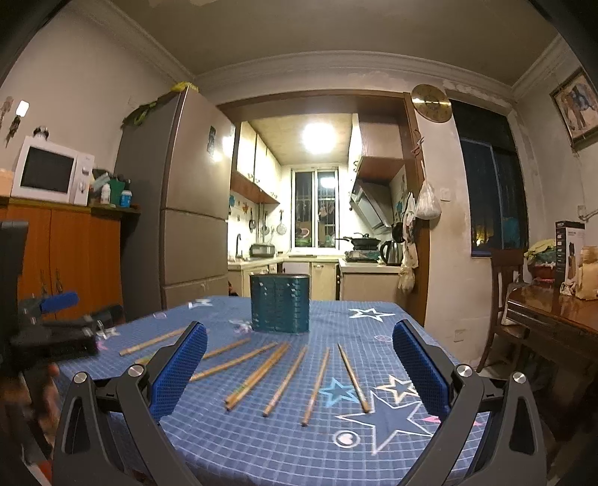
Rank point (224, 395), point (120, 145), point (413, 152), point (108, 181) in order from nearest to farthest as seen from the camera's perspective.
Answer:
point (224, 395) → point (108, 181) → point (120, 145) → point (413, 152)

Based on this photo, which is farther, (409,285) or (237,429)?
(409,285)

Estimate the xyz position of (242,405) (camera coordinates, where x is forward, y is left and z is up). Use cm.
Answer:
(24.6, 7.3, -19.6)

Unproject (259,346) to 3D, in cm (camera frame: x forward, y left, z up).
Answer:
(45.0, 8.2, -19.2)

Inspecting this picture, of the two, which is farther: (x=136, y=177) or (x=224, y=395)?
(x=136, y=177)

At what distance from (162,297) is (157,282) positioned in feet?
0.238

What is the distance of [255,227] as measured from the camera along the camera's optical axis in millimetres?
3635

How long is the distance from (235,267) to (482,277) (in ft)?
6.415

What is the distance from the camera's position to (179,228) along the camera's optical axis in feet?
3.290

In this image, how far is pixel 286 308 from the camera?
0.528 m

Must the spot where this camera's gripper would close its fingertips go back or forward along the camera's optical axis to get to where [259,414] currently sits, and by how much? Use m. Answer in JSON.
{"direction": "forward", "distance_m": 0.102}

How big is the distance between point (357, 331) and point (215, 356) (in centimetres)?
33.4

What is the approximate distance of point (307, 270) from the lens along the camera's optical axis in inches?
127.39

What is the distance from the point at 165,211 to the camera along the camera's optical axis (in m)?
0.906

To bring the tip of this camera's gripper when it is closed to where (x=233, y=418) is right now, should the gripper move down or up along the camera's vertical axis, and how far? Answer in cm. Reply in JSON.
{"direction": "down", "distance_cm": 16.0}

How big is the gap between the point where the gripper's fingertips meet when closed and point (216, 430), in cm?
19.5

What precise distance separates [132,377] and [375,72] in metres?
2.121

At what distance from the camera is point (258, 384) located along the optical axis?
11.90 inches

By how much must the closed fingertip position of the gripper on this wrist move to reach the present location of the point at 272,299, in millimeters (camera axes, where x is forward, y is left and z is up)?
(406, 61, -69)

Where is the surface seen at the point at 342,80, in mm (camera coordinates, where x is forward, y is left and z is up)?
(1413, -346, 1374)

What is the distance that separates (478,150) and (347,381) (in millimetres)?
2038

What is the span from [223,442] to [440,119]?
80.03 inches

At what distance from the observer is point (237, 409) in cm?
23.5

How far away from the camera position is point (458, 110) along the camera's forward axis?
4.418ft

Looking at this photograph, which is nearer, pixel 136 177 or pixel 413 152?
pixel 136 177

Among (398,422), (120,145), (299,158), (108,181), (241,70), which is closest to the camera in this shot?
(398,422)

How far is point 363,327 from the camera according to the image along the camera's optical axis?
22.09 inches
